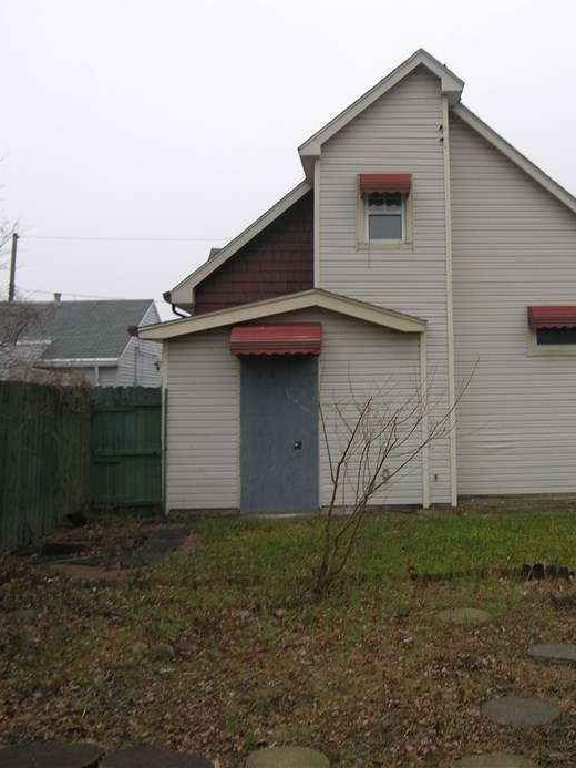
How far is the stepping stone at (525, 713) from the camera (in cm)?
381.9
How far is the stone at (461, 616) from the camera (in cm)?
554.7
